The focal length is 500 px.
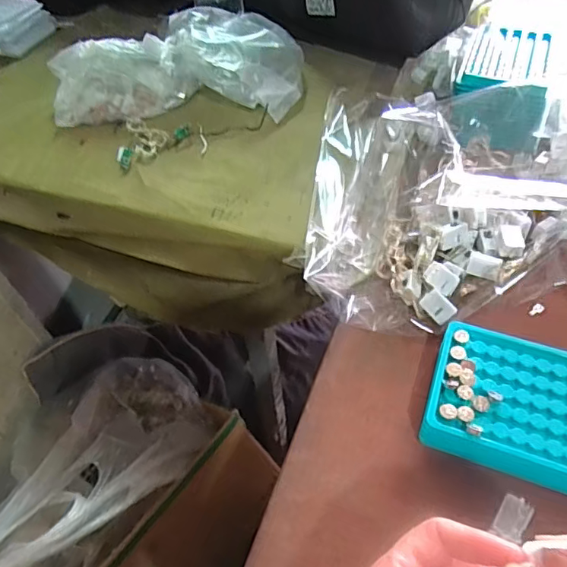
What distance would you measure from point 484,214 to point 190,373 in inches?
21.88

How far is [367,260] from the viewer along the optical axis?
0.483m

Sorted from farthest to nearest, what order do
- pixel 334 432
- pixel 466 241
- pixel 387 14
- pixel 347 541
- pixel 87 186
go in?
pixel 387 14 → pixel 87 186 → pixel 466 241 → pixel 334 432 → pixel 347 541

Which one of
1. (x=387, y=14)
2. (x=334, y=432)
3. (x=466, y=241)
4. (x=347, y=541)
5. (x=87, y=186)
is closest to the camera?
(x=347, y=541)

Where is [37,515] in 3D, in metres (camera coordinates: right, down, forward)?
(-0.229, 0.216, 0.463)

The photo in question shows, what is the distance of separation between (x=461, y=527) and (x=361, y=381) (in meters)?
0.166

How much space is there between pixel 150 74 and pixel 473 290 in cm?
46.2

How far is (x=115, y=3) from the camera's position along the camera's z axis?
816 mm

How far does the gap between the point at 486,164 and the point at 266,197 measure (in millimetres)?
225

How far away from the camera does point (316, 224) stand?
0.448 meters

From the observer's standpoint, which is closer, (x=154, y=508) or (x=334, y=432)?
(x=334, y=432)

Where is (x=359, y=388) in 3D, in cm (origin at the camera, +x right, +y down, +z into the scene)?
(6.0, 8.3, 39.6)

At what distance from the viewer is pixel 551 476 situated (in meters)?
0.328

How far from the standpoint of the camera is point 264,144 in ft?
1.837

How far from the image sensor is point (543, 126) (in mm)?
572

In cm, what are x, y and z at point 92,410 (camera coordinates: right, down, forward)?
(-25.2, 16.7, 66.0)

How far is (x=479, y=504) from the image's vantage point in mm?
338

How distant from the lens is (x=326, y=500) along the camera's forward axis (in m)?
0.344

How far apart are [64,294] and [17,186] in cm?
66.1

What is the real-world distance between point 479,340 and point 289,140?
11.82 inches

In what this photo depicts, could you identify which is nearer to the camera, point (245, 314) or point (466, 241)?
point (466, 241)

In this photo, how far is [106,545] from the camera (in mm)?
540

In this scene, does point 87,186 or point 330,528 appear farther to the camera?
point 87,186
